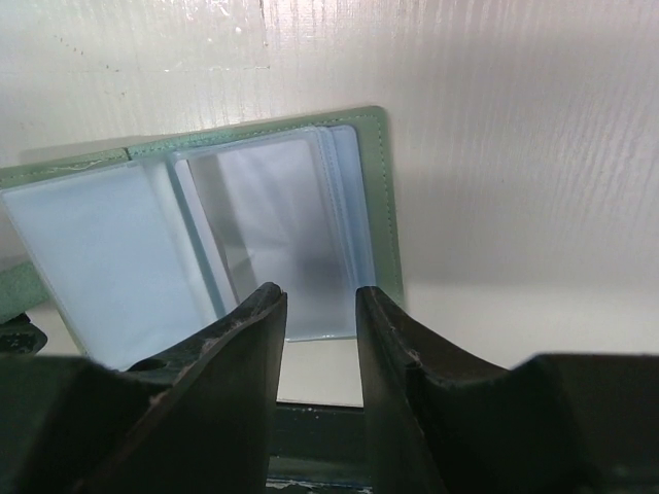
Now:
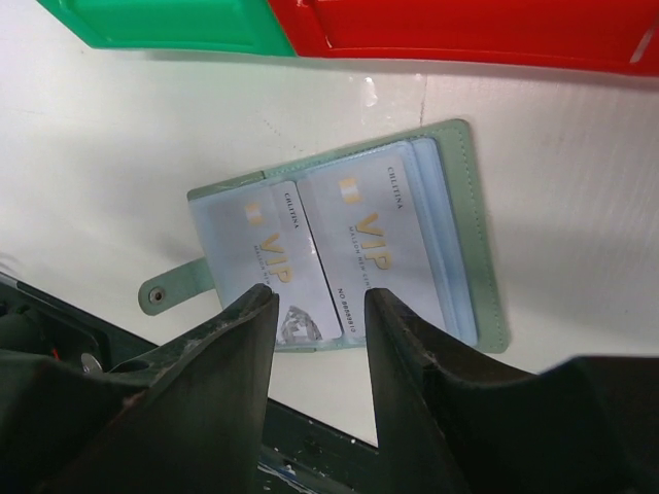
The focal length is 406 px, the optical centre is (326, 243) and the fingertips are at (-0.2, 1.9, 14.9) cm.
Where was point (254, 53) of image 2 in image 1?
out of view
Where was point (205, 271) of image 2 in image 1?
[30, 280]
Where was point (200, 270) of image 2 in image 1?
[19, 280]
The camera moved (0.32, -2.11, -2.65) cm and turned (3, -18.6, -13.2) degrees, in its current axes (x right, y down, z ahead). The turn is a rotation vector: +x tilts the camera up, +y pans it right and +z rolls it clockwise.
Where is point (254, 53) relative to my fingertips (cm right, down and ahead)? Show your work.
In image 1: out of view, so can't triangulate
Estimated depth: about 15.8 cm
Right of the camera = (x - centre x) * depth / focal length = (254 - 326) * 15.8 / 406 = -2.8 cm
Down from the camera = (y - centre y) * depth / focal length = (53 - 243) * 15.8 / 406 = -7.4 cm
From the fingertips = (right, down, depth) - fingertips = (-2.8, -7.4, 15.8) - (-0.2, 1.9, 14.9) = (-2.6, -9.3, 0.9) cm
Is that point where the fingertips would close? no
